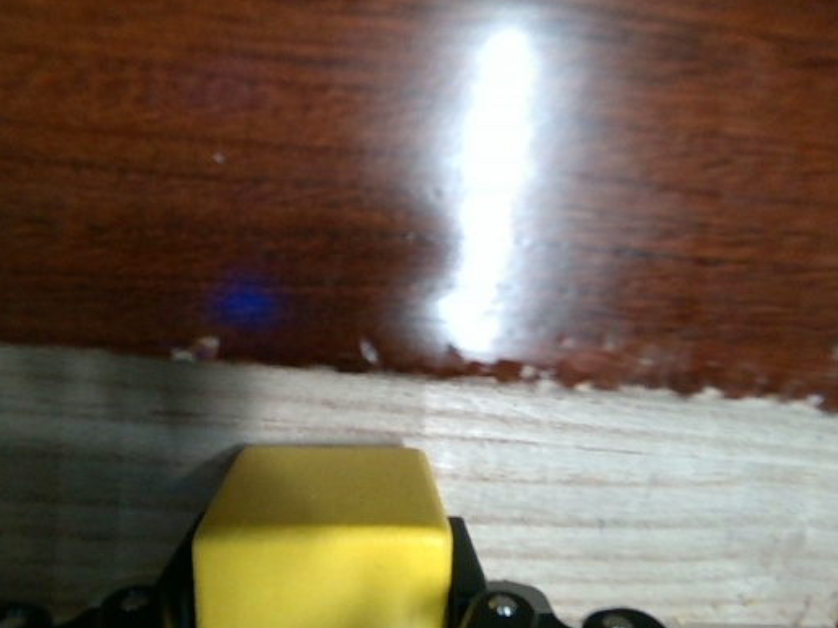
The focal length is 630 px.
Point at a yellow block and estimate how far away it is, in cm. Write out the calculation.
Position in the image: (325, 542)
Edges: (195, 578), (449, 578)
Apparent span = 449 − 195 = 254 px
True span ≈ 4.8 cm
Depth = focal length × true span / apparent span = 630 × 4.8 / 254 = 11.9 cm
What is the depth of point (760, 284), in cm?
9.0
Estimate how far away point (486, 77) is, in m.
0.082
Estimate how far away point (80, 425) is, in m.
0.164
